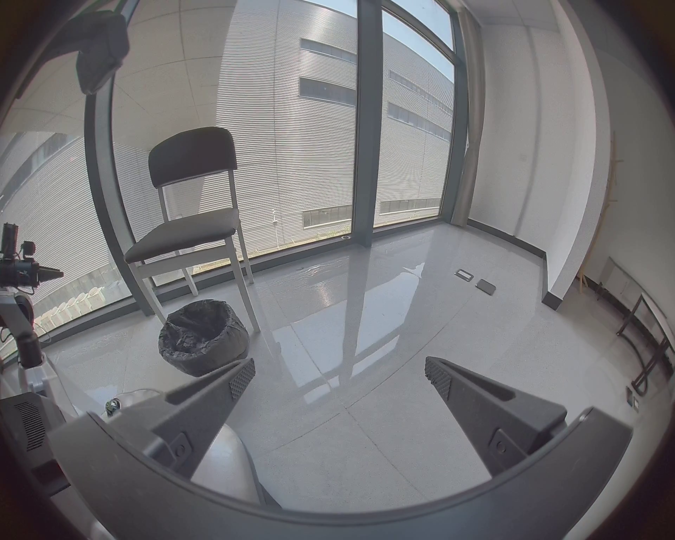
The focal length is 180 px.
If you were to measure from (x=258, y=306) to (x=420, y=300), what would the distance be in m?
0.816

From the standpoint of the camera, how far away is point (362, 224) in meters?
1.330

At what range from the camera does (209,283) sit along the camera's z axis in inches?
35.90

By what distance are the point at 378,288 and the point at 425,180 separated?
1.492 metres

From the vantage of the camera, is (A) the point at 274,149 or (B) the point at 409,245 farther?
(B) the point at 409,245

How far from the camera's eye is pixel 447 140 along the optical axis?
162.9cm

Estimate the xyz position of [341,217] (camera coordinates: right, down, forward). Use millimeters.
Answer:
(36, -399, 1344)

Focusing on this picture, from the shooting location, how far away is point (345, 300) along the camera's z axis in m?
0.887

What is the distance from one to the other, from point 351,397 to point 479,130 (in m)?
2.685

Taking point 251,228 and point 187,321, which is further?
point 251,228

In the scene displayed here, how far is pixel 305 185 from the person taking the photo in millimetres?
1081

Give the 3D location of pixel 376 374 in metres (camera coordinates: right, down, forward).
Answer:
(0.137, 0.359, 0.564)

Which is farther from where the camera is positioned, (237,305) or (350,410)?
(237,305)

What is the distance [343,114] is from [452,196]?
172.9 centimetres

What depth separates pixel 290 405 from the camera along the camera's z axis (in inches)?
18.58

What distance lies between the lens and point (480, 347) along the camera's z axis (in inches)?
24.04

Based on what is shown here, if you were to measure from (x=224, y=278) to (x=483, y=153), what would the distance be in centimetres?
292.3

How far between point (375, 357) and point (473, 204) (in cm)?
241.8

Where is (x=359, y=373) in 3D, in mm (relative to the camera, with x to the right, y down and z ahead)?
(80, 355, 567)

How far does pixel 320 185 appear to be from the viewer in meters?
1.134

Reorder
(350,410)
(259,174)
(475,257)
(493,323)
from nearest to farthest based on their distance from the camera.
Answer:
(350,410) → (493,323) → (259,174) → (475,257)

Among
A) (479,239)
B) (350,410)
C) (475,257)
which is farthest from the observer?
(479,239)

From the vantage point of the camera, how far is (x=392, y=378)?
21.48 inches
